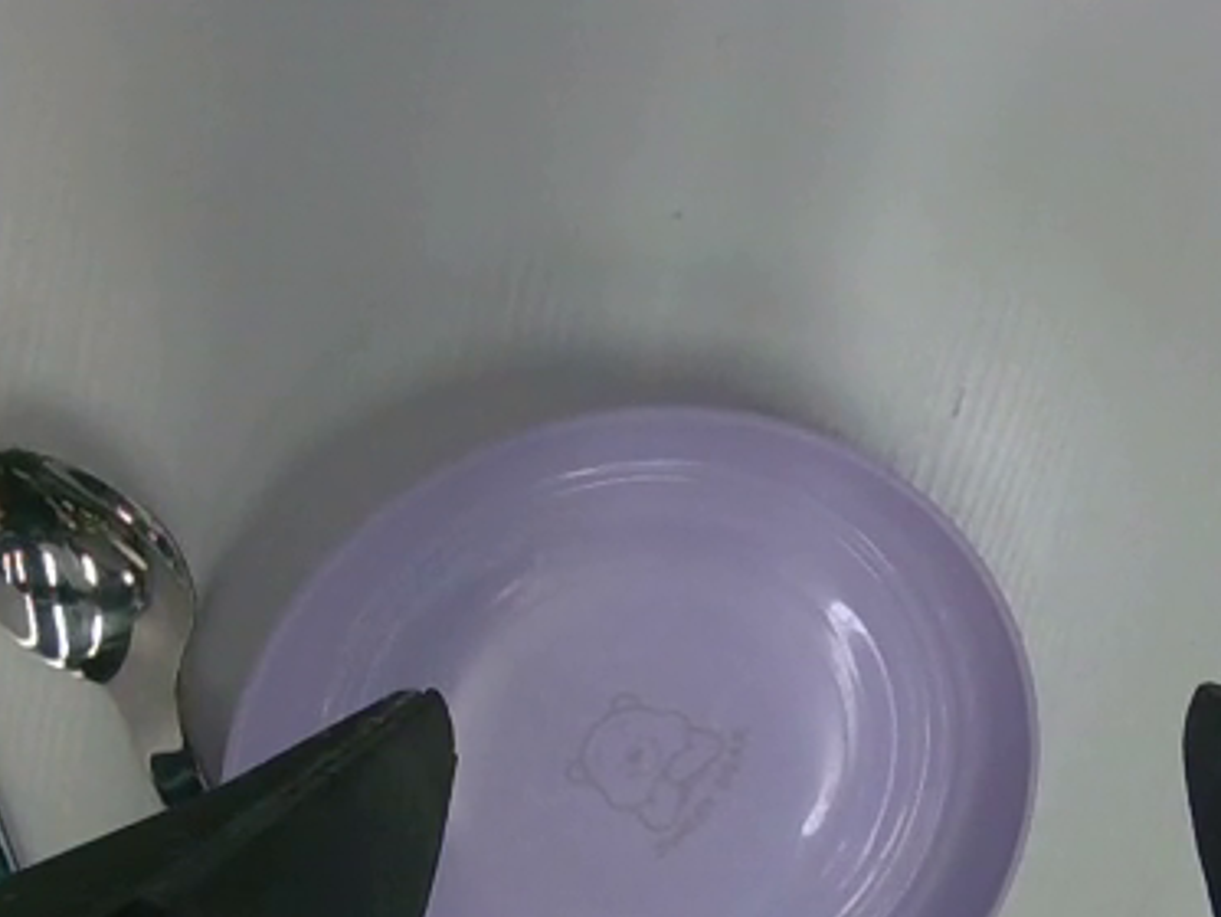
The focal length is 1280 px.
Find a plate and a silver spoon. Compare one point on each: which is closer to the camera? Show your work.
Plate: pixel (728, 666), depth: about 33.1 cm
Silver spoon: pixel (80, 571), depth: about 27.0 cm
Comparison: 27.0 < 33.1
Closer: silver spoon
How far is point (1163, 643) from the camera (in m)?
0.363
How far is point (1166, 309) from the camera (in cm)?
33.5
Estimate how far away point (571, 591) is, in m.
0.316
